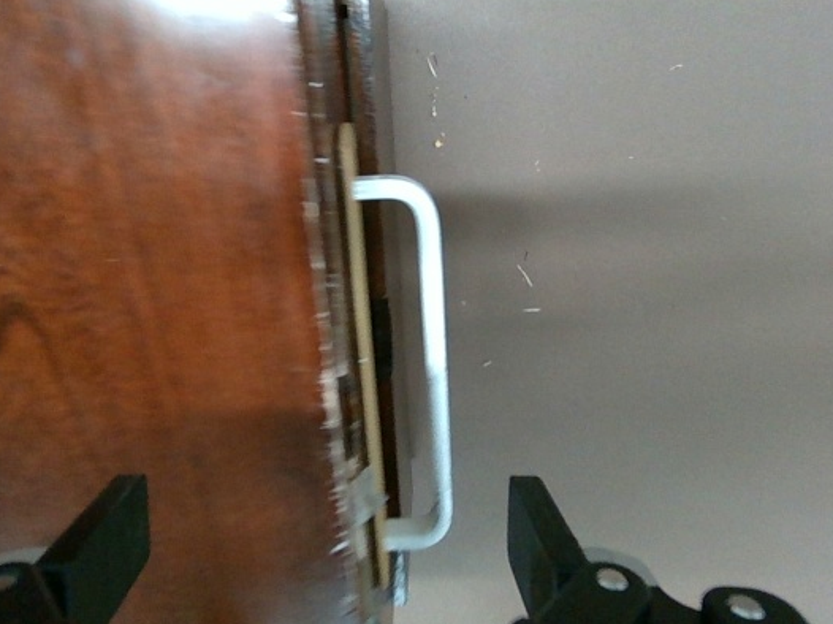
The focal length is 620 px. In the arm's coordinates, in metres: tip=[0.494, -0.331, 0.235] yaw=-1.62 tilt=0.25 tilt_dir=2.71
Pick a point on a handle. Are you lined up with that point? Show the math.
Handle: at (434, 346)
Going straight down, the gripper lands at: (345, 417)
Gap right in the image ≈ 0.029 m
Gap up in the image ≈ -0.002 m
Image right, in the arm's axes = (cos(yaw), sin(yaw)) = (cos(-1.62), sin(-1.62)) = (-0.049, -0.999)
Image up, in the arm's axes = (-sin(yaw), cos(yaw)) = (0.999, -0.049)
Move = gap right × image right + gap up × image up = 0.029 × (-0.049, -0.999) + (-0.002) × (0.999, -0.049) = (-0.003, -0.029) m
Goal = tip + move = (0.494, -0.331) + (-0.003, -0.029) = (0.491, -0.360) m
Length of the move = √((-0.003)² + (-0.029)²) = 0.029 m
Lined up (within 0.02 m)? 0.029 ≥ 0.02, so no
